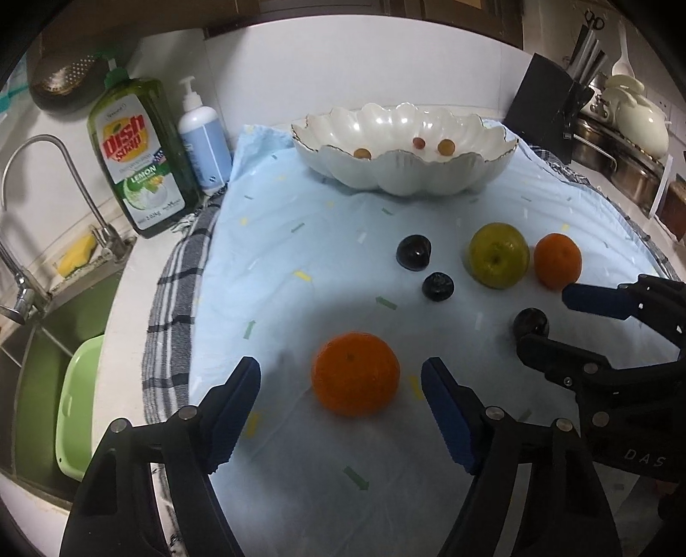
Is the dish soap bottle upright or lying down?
Upright
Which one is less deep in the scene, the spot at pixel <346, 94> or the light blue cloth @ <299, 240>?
The light blue cloth @ <299, 240>.
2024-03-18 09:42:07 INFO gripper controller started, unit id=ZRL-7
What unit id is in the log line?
ZRL-7
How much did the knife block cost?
Can't tell from the photo
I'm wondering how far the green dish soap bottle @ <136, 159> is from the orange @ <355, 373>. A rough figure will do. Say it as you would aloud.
Thirty-three centimetres.
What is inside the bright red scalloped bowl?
The scalloped bowl is white, not red, and it holds a few small round fruits.
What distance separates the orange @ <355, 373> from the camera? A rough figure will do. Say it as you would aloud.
Twelve centimetres.
